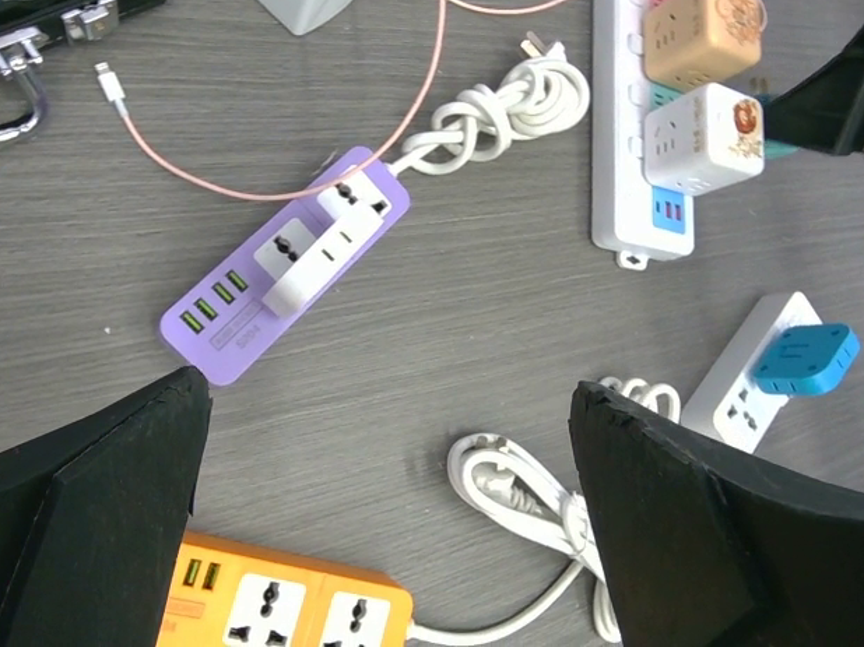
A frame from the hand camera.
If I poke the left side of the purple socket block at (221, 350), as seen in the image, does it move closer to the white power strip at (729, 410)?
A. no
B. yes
B.
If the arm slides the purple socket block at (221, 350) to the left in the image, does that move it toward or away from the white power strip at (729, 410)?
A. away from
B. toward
A.
